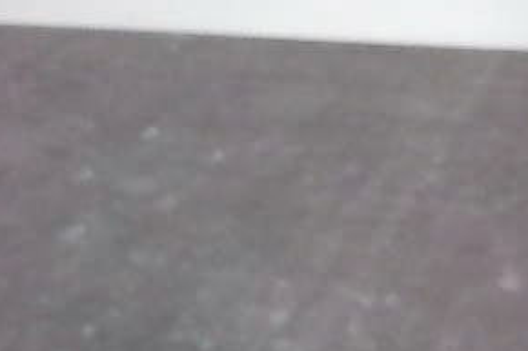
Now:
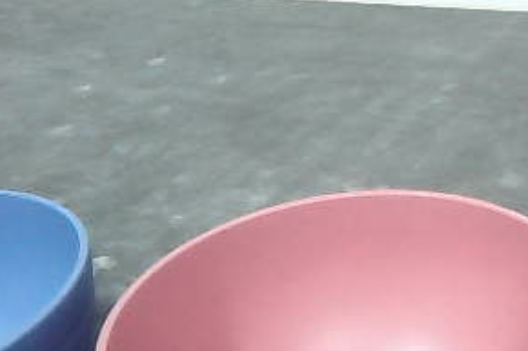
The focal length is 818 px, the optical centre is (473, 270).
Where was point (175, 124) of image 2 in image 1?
[184, 221]
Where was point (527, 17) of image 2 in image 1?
[505, 56]
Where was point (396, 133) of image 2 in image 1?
[397, 224]
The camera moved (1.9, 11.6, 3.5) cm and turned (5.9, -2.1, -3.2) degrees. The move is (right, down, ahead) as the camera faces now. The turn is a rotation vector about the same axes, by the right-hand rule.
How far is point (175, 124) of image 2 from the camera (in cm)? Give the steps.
Match in image 1: (184, 221)
Lens distortion: small
Corrected for the turn = (184, 221) rotated by (-5.9, 2.1, 3.2) degrees = (219, 290)
Parallax in y = 290 - 124 = 166 px
Pixels from centre = 290 - 270 = 20 px
Depth = (focal length * move down - pixels from centre * move ahead) / parallax = (818 * 11.6 - 20 * 3.5) / 166 = (9488.8 - 70) / 166 = 9418.8 / 166 = 56.7 cm
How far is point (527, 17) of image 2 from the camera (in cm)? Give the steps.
Match in image 1: (505, 56)
Lens distortion: small
Corrected for the turn = (505, 56) rotated by (-5.9, 2.1, 3.2) degrees = (543, 146)
Parallax in y = 146 - 17 = 129 px
Pixels from centre = 146 - 270 = -124 px
Depth = (focal length * move down - pixels from centre * move ahead) / parallax = (818 * 11.6 - (-124) * 3.5) / 129 = (9488.8 - (-434)) / 129 = 9922.8 / 129 = 76.9 cm
